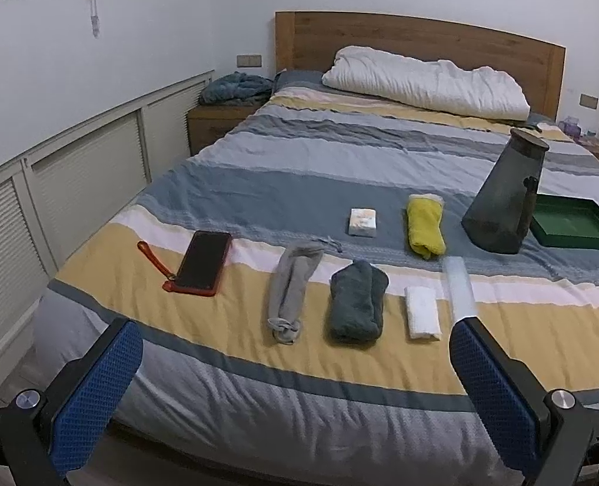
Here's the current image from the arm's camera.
1. Find the distance between the point at (x=473, y=253) and the camera.
approximately 0.65 meters
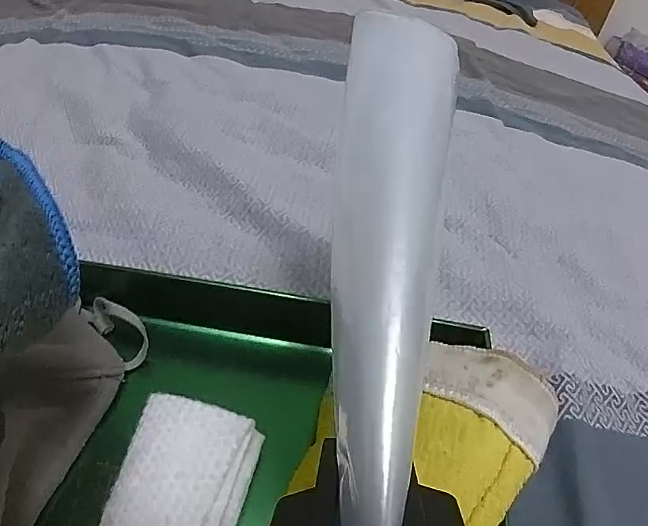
2. Find the distance between the point at (x=623, y=511) and the camera.
approximately 0.20 meters
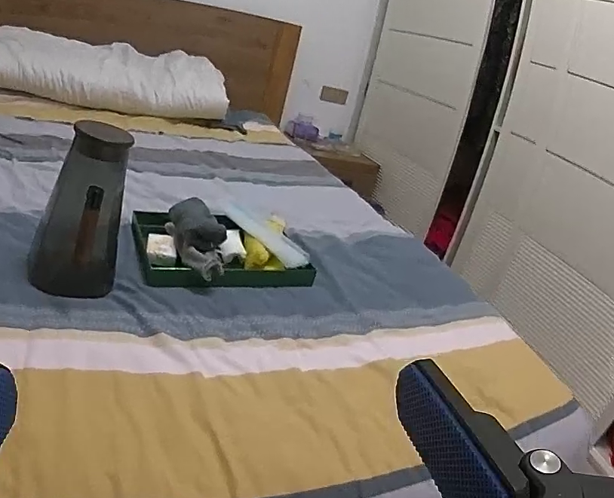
3. Find the distance between the point at (x=82, y=86) and the camera.
approximately 1.55 meters
